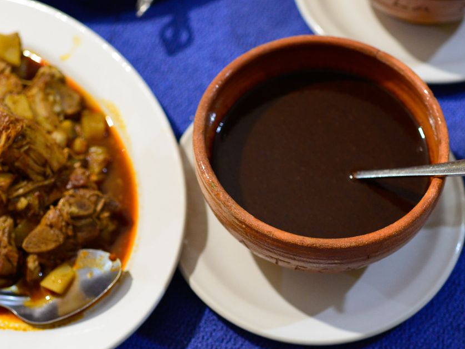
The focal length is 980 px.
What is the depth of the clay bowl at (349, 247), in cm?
56.6
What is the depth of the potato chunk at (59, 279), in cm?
60.5
